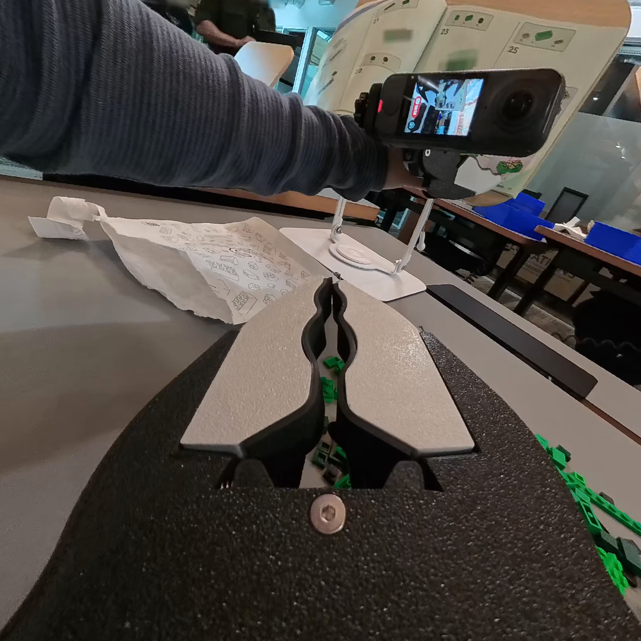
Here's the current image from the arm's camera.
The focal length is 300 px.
the point at (336, 297) camera depth - 116 mm
camera depth of the point at (519, 459) - 61 mm
Distance (the point at (336, 297), the point at (378, 150)) - 205 mm
line length the point at (316, 255) to the point at (579, 348) - 1504 mm
the point at (135, 478) range from camera - 60 mm
nearer item, the point at (316, 255) vs the point at (579, 348) - the point at (316, 255)
sensor-to-point at (378, 150) distance - 258 mm
the point at (32, 322) camera range - 202 mm
